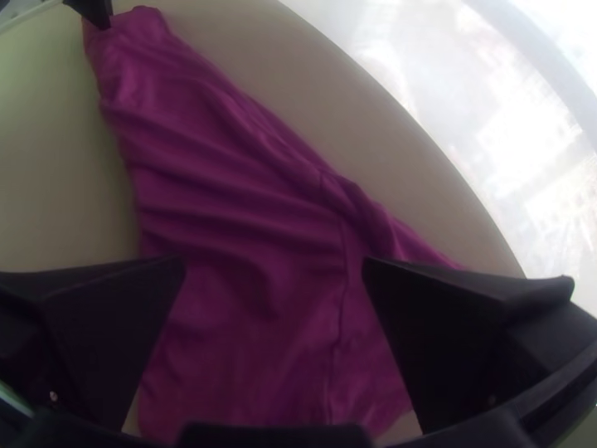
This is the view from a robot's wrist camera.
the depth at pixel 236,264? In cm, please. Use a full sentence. In camera coordinates, pixel 236,264 has a depth of 20.0 cm.
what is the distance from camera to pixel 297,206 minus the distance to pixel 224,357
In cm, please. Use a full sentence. The offset in depth of pixel 297,206 relative to pixel 224,357 is 5.0 cm.
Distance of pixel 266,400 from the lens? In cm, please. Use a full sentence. The camera sees pixel 266,400 at a depth of 16.5 cm.
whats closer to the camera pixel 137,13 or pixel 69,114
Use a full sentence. Looking at pixel 137,13 and pixel 69,114, what sits nearer the lens is pixel 69,114.
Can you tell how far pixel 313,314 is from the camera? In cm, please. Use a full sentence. The camera's distance to pixel 313,314 comes out to 19.5 cm.
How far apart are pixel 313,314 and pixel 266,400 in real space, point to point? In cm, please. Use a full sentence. A straight line from pixel 313,314 to pixel 266,400 would be 7.0 cm long.
